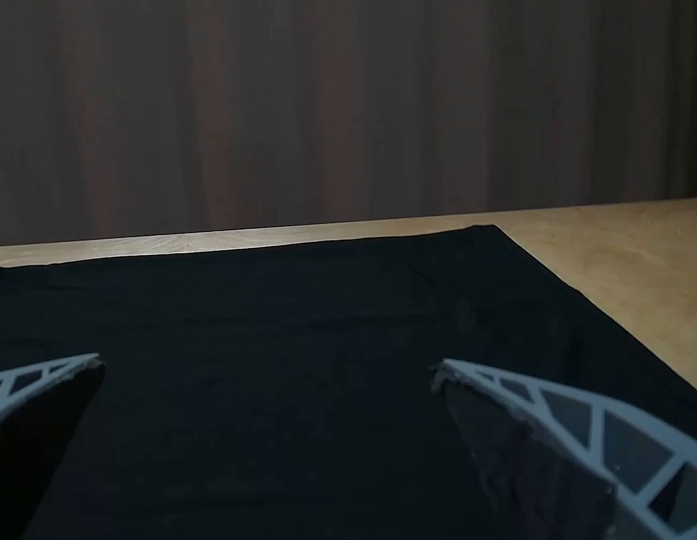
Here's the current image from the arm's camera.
Q: I need to know: is point (533, 265) over 28 centimetres from the camera?
A: Yes
Q: I'd like to know the distance between point (179, 159) and point (533, 265). Measure in cm. Roughly is fine. Reply in plain English.
A: That's roughly 77 centimetres.
Q: Please give distance of point (354, 48) from point (65, 310). Measure in cm. Roughly is fine. Reply in plain English.
A: It's about 76 centimetres.
Q: What is the distance between point (490, 129) and point (193, 352), measured point to point? Measure in cm. Roughly is fine. Reply in plain English.
A: Around 85 centimetres, point to point.
Q: Distance from camera to point (179, 159) minus distance to point (65, 310): what is it? Measure in cm. Roughly is fine. Reply in plain English.
A: 65 centimetres.
Q: How far is point (193, 352) from me, looking through this camera? Measure in cm. Roughly is fine. Reply in plain English.
A: The camera is 28 centimetres from point (193, 352).
Q: Of point (490, 129) and point (156, 343), which one is farther from the camera? Reply in plain English.
A: Point (490, 129) lies farther out.
